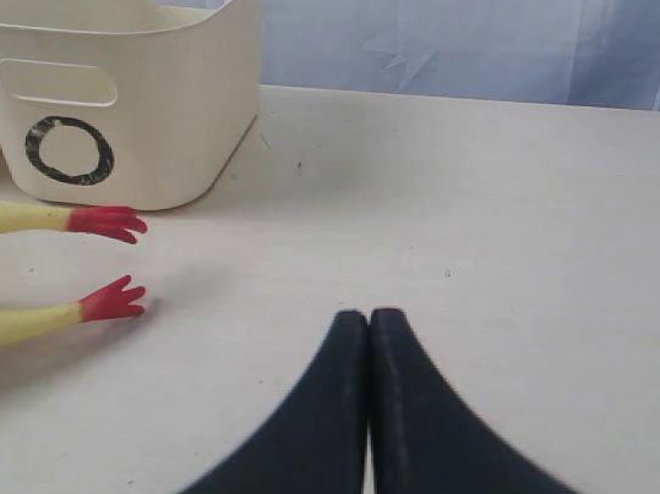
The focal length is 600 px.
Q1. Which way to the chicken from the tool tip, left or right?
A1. Left.

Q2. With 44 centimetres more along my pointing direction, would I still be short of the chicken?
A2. No.

